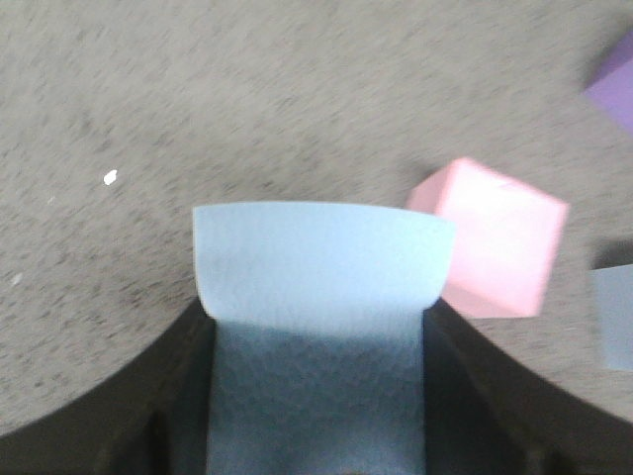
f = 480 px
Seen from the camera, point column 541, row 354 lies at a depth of 29.1 cm.
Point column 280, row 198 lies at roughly 24.9 cm from the camera.
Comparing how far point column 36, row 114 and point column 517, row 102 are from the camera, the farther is point column 517, row 102.
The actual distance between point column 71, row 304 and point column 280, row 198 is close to 10.5 cm.
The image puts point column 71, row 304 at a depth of 20.7 cm.
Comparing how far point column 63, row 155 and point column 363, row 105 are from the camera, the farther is point column 363, row 105.
